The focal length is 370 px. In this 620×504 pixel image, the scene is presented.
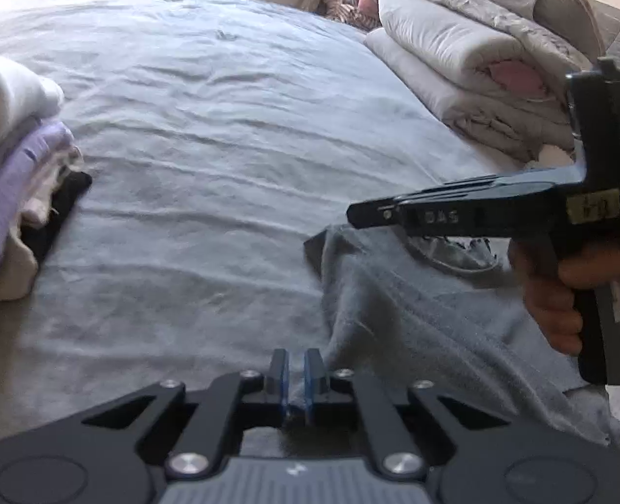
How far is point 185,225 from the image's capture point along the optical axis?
0.794 feet

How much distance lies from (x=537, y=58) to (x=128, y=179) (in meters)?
0.73

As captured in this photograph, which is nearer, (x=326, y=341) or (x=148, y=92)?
(x=326, y=341)

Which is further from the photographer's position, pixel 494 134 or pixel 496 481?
pixel 494 134

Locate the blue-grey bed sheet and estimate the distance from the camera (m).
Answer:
[212, 122], 0.354 m

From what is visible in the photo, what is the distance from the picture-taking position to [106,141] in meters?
0.27

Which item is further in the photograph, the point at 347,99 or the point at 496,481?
the point at 347,99

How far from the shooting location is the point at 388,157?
43.6 cm

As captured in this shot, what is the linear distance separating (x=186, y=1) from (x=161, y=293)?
96.6 centimetres

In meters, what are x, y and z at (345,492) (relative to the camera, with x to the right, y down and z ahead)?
(0.006, 0.040, 0.051)

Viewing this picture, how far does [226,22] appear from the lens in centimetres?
68.9

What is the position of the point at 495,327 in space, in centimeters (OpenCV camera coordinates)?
(15.7, 6.2, 27.6)

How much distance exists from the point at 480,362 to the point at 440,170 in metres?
0.32

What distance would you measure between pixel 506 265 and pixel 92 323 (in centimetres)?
36.5

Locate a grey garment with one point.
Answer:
[398, 317]

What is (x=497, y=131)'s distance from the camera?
67.6 centimetres

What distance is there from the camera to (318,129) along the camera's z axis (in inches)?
16.58

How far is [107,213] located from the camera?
224 mm

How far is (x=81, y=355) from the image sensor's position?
0.15 metres
